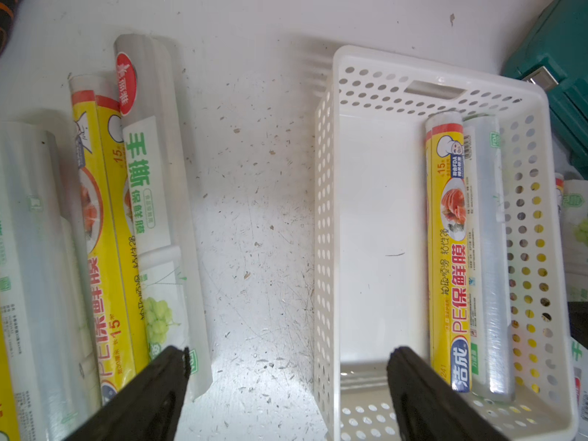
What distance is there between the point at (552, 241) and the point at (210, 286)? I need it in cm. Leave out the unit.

36.0

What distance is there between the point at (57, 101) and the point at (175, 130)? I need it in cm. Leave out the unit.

12.6

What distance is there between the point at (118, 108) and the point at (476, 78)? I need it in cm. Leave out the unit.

35.5

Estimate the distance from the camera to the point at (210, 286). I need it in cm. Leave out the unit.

25.3

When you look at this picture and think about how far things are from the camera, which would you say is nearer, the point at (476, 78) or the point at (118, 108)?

point at (118, 108)

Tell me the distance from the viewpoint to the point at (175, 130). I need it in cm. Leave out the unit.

22.7

